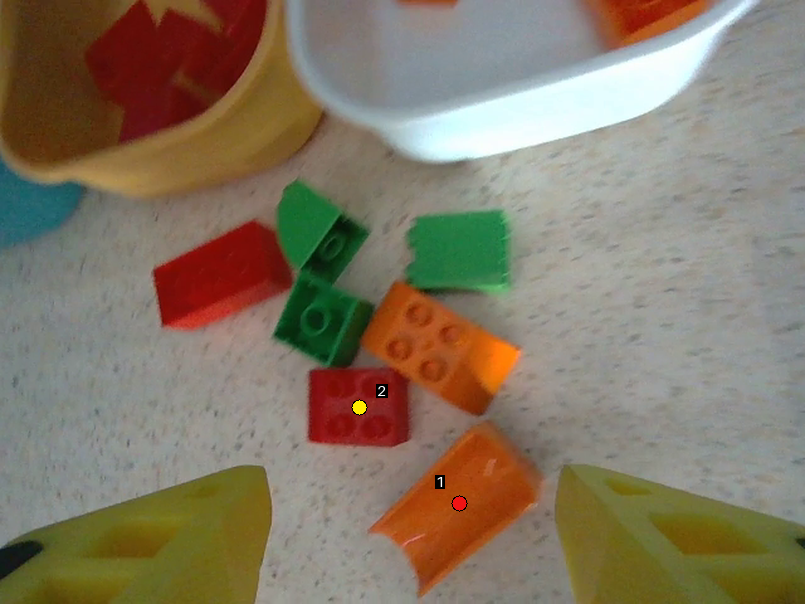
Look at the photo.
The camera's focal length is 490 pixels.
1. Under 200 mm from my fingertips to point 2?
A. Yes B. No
A. Yes
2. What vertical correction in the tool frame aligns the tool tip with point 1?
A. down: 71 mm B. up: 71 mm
A. down: 71 mm
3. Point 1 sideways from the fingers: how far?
Right: 18 mm
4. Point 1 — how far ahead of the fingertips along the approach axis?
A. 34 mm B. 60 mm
B. 60 mm
